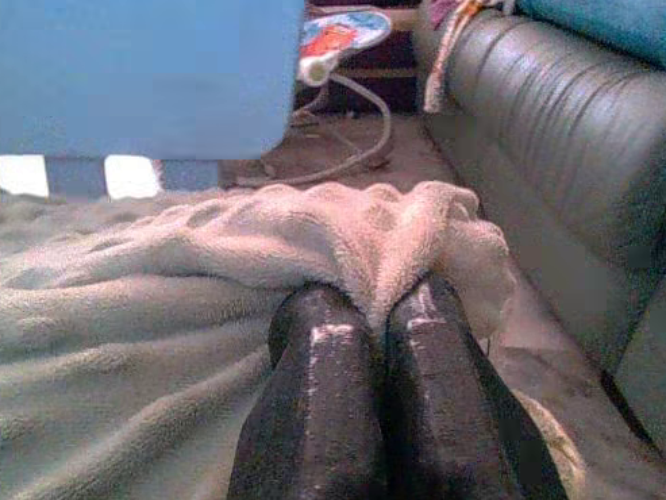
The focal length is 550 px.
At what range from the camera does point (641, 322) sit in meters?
0.688

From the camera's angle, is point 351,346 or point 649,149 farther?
point 649,149

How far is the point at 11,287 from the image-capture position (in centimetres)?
11.0

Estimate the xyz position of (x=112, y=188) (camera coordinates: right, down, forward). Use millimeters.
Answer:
(-164, -45, 407)

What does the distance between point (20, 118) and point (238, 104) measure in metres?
0.153

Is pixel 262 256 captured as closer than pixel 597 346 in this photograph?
Yes

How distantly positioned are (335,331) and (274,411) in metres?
0.014

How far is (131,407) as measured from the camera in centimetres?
9.4

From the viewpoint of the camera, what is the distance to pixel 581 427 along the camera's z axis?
2.522ft

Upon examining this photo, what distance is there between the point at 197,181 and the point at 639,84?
1.768 ft

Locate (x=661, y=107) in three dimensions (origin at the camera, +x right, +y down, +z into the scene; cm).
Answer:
(35.3, -15.3, 59.4)

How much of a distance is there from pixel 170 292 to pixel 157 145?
308 mm

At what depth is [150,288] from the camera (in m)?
0.104

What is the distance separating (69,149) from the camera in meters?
0.387

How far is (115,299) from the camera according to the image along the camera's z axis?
0.334ft

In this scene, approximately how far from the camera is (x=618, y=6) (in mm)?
768

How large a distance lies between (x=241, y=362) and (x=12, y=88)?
0.362 metres

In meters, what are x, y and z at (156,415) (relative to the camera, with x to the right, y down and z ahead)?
(-0.030, 0.028, 0.092)

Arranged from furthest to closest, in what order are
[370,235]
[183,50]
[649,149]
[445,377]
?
[649,149], [183,50], [370,235], [445,377]

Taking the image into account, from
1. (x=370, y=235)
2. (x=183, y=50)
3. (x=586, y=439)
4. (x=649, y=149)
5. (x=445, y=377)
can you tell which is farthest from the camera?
(x=586, y=439)

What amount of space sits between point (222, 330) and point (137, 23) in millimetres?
320

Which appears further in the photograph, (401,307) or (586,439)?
(586,439)

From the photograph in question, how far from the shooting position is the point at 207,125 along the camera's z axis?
1.247ft
